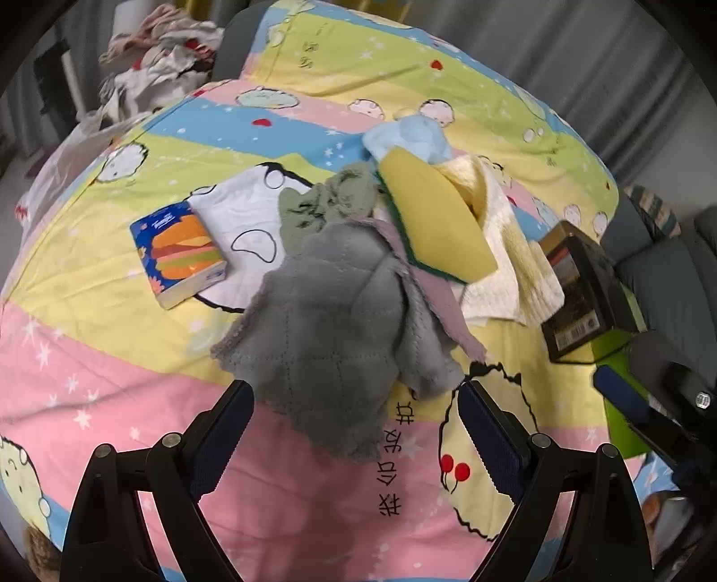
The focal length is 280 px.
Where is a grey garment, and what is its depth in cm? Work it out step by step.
Pixel: (337, 324)
Endpoints: (272, 271), (388, 395)
Apparent size = √((388 − 272)² + (395 − 271)²) = 170 px
Actual size ≈ 10.2 cm
Depth = focal length × actual size / apparent size = 280 × 10.2 / 170 = 16.8 cm
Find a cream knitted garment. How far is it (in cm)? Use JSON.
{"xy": [524, 292], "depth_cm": 21.1}
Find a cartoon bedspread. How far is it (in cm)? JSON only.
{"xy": [242, 128], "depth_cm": 26.1}
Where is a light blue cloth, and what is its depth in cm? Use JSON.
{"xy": [416, 134], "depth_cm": 24.6}
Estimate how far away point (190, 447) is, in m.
0.063
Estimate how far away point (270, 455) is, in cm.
13.2
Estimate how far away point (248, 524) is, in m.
0.104
